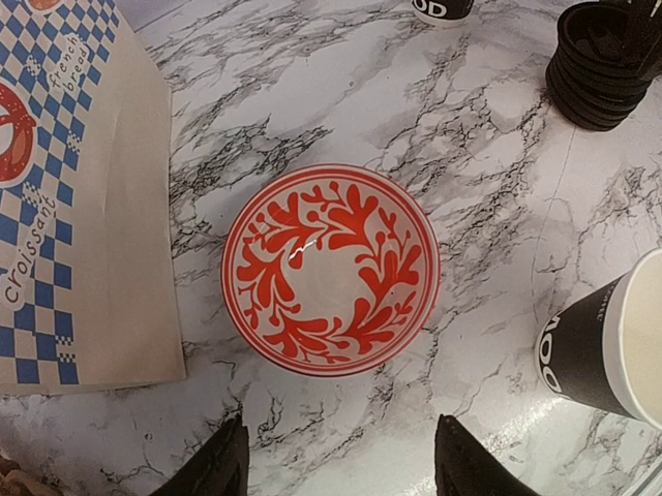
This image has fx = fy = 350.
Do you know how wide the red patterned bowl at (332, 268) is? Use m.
0.114 m
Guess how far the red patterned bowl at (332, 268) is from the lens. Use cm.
22.2 cm
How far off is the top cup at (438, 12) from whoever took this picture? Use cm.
28.7 cm
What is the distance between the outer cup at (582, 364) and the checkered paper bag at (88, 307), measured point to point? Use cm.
24.8 cm
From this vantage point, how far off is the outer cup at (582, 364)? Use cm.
13.8 cm
